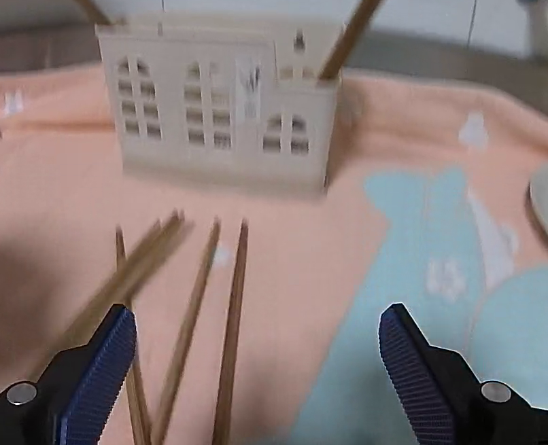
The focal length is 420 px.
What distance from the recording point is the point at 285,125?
31.3cm

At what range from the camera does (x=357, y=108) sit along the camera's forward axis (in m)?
0.417

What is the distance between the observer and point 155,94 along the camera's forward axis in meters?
0.310

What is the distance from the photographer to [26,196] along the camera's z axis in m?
0.345

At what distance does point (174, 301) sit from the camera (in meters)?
0.274

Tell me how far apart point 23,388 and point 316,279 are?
0.239 meters

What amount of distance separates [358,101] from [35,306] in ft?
1.151

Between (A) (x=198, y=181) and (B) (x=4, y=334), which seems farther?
(A) (x=198, y=181)

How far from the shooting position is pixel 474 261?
0.311 meters

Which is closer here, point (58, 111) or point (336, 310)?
point (336, 310)

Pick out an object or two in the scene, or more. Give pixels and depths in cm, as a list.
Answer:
- cream plastic utensil holder (226, 119): 31.4 cm

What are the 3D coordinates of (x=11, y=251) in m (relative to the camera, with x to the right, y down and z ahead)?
(-0.214, 0.026, 0.294)

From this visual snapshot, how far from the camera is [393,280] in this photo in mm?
297

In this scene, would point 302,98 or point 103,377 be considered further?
point 302,98

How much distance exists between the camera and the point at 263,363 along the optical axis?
0.244m

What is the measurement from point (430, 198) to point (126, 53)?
11.50 inches

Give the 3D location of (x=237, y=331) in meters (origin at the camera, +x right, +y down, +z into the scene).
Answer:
(-0.023, 0.070, 0.259)

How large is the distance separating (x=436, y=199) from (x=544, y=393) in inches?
8.07
